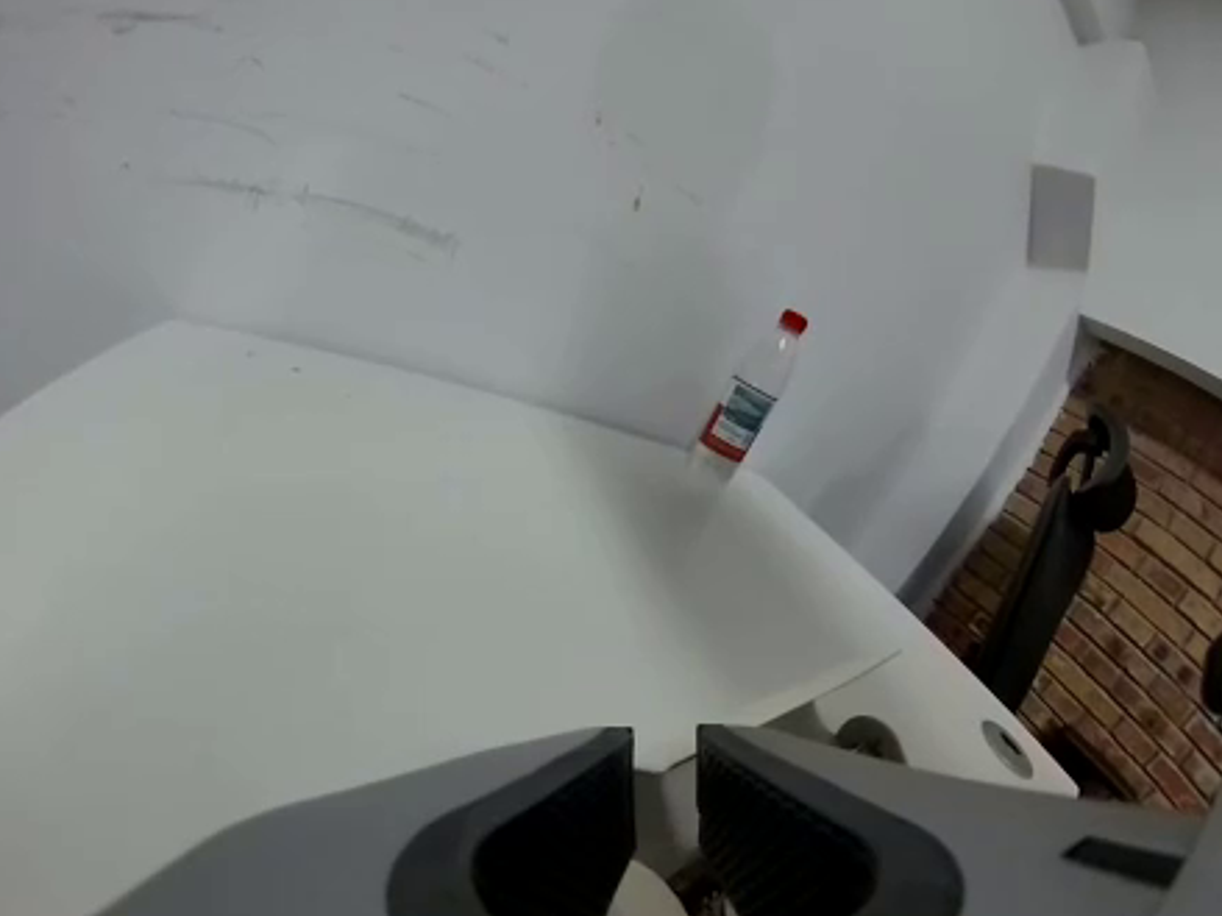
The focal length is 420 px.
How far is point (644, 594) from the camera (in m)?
0.270
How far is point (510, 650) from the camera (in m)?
0.185
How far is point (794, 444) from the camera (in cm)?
71.8
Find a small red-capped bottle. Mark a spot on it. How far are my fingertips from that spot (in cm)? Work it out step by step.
Where the fingertips would meet: pixel (693, 704), depth ≈ 11.0 cm
Small red-capped bottle: pixel (764, 371), depth ≈ 48.2 cm
Forward = object depth - fingertip depth = 48.2 - 11.0 = 37.2 cm
Right of the fingertips ≈ 11.1 cm
Down from the fingertips ≈ -22.1 cm
Straight-line distance = √(forward² + right² + down²) = √(37.2² + 11.1² + (-22.1)²) = 44.7 cm
